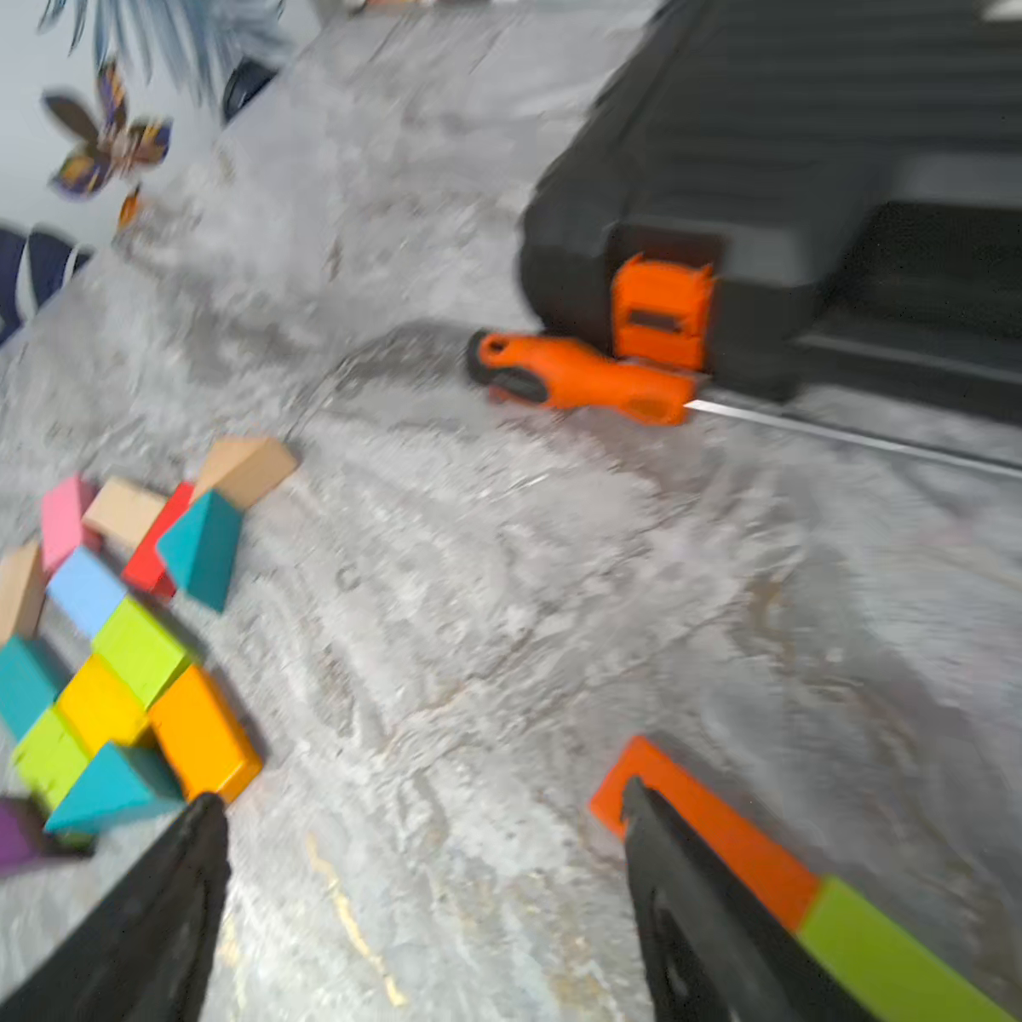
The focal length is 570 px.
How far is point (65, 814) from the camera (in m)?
0.240
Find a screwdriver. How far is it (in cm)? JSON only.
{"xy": [559, 374], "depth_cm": 26.5}
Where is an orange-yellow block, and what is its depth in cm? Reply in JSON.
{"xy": [208, 750], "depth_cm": 24.8}
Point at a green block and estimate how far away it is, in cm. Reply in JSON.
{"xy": [145, 654], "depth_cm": 28.5}
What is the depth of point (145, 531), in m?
0.328
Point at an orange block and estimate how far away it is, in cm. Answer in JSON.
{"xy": [770, 870], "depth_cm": 16.7}
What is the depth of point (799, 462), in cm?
23.7
